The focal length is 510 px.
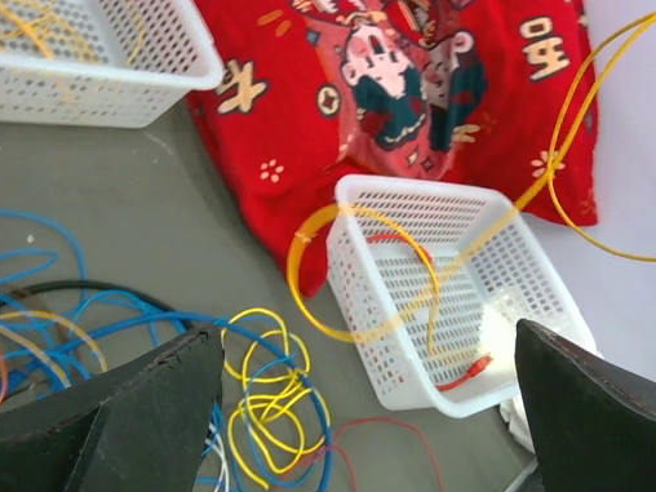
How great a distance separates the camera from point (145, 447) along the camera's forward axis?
0.325 ft

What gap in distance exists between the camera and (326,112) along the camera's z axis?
56.0 cm

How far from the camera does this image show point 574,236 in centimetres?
73.7

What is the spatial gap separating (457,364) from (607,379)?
0.544 m

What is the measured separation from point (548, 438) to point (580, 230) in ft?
2.235

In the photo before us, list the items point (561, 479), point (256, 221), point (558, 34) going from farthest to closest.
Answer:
point (558, 34), point (256, 221), point (561, 479)

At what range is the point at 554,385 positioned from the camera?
110 millimetres

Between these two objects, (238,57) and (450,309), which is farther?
(450,309)

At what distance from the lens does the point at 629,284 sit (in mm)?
690

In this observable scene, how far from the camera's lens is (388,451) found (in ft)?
1.600

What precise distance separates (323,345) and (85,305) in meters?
0.224

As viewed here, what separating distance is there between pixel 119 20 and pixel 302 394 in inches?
17.68

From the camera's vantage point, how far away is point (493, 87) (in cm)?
65.7

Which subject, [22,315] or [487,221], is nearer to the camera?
[22,315]

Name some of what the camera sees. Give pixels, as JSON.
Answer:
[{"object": "red cable", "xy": [466, 375]}]

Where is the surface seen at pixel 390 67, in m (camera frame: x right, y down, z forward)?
(0.077, -0.216, 0.617)

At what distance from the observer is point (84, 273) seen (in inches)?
16.51

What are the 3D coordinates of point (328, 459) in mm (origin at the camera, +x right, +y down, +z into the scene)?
(1, 180, 418)
